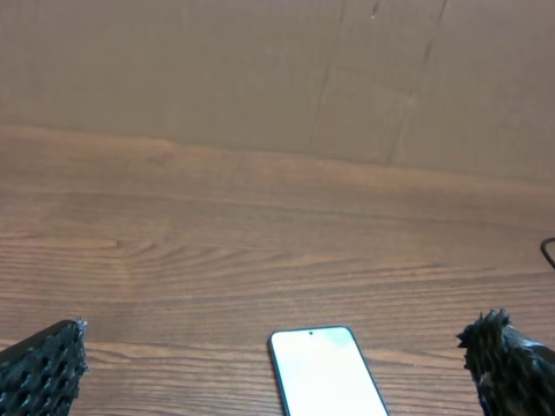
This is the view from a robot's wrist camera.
Which one is less deep in the scene, the spot at pixel (244, 170) or the spot at pixel (216, 366)? spot at pixel (216, 366)
Taking the spot at pixel (36, 385) as the reference, how far behind it is the spot at pixel (119, 221) in depth in mm? Number only. 339
Is the spot at pixel (102, 22) less than 300 mm away from where the picture was taken? Answer yes or no. No
How far would I have to move to get from the spot at pixel (36, 385) to the spot at pixel (100, 355) in a straight line in mm? Number only. 237
which is deeper the spot at pixel (100, 355) or the spot at pixel (190, 224) spot at pixel (190, 224)
Estimate, in the real 3D scene, the distance from the spot at pixel (119, 221) to the spot at pixel (102, 22). Answer in mm. Number only. 285
Roughly how far is the spot at pixel (190, 224) from the spot at pixel (216, 366) in the actual scene in mm? Number only. 183
